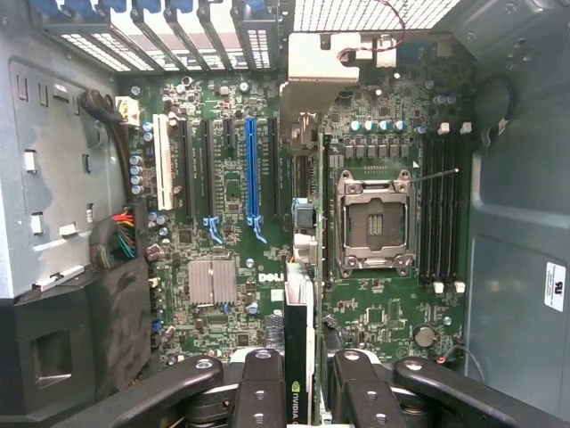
depth at the point at (232, 176) (millimetres): 330
the point at (361, 92) depth from viewpoint (millimetres): 321
3D distance between the point at (361, 92) and the point at (158, 226) (millimetres): 228
distance from camera to the point at (274, 52) (millimetres): 270
